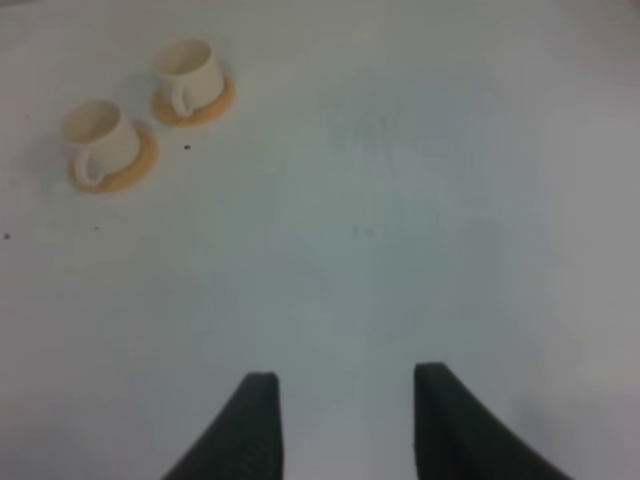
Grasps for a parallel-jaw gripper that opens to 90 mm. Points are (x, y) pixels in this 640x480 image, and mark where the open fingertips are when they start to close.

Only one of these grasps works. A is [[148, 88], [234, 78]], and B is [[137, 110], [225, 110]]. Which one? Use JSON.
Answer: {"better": "A", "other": "slips"}

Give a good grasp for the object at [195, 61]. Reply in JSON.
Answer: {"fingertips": [[150, 97], [234, 73]]}

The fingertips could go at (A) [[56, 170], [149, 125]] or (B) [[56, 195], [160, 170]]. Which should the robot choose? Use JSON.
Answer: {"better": "A", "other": "slips"}

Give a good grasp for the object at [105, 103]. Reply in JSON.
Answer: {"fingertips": [[61, 166], [147, 129]]}

